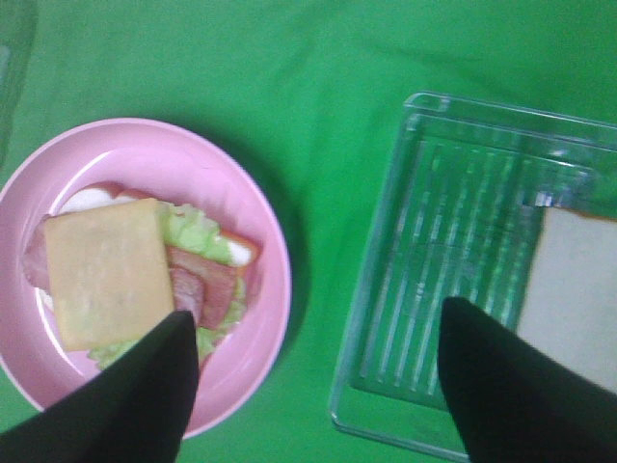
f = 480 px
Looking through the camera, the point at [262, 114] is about 0.321 m away.
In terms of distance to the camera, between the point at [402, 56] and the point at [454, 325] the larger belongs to the point at [402, 56].
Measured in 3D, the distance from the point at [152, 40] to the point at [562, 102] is 0.266 m.
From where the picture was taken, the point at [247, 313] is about 0.325 m away.
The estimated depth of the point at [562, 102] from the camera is 0.298 m.
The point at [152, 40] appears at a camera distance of 0.327 m.
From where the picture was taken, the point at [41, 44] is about 0.337 m away.
